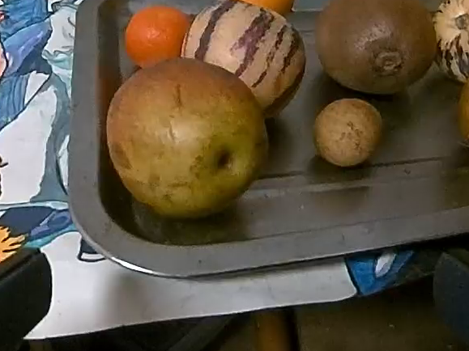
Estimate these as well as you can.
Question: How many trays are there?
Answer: Just one.

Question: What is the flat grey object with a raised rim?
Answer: It is a metal tray.

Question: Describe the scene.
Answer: A grey metal tray holds several round fruits, including a large greenish-brown one, a cream one with purple stripes, a brown kiwi-like one and a small tan one. Bright orange fruits sit near the back, and more fruits are cut off at the right edge. The tray rests on a white cloth with a colourful, mostly blue pattern.

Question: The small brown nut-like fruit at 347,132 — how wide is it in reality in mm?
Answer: 27 mm

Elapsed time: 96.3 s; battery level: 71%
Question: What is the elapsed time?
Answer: The elapsed time is 96.3 s.

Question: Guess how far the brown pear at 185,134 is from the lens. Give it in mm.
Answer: 178 mm

